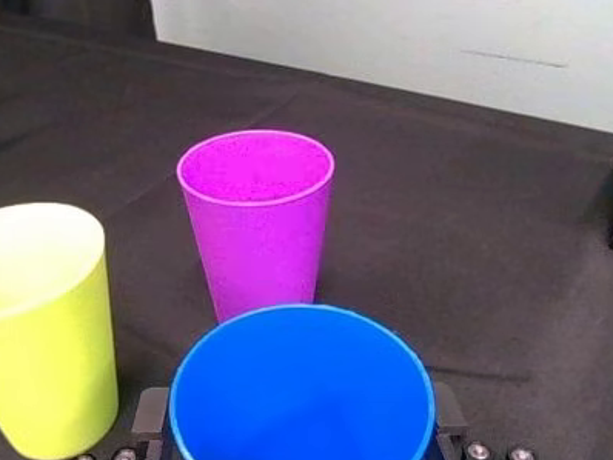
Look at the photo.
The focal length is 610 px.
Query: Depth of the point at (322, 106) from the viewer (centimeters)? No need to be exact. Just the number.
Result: 49
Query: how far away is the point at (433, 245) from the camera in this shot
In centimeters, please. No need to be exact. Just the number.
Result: 34
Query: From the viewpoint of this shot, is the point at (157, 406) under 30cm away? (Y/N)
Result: Y.
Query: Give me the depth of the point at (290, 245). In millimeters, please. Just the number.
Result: 237
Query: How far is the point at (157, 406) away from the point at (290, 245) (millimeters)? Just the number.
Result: 91
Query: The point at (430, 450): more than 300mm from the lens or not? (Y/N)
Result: N.
